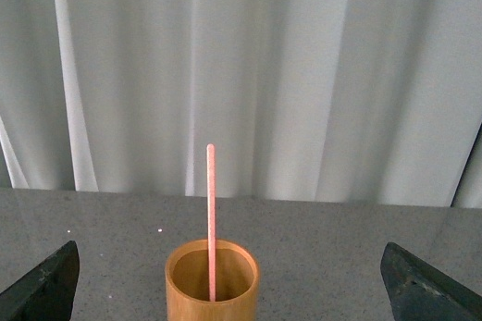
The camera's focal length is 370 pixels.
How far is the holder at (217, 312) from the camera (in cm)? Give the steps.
Physical size: about 7.5 cm
Endpoints: (167, 312), (254, 312)
Size in the image = 254 - 167 = 87 px
Distance from the camera = focal length * physical size / size in the image = 370 * 7.5 / 87 = 31.9 cm
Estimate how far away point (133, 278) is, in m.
0.482
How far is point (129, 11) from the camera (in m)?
0.513
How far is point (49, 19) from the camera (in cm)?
54.8
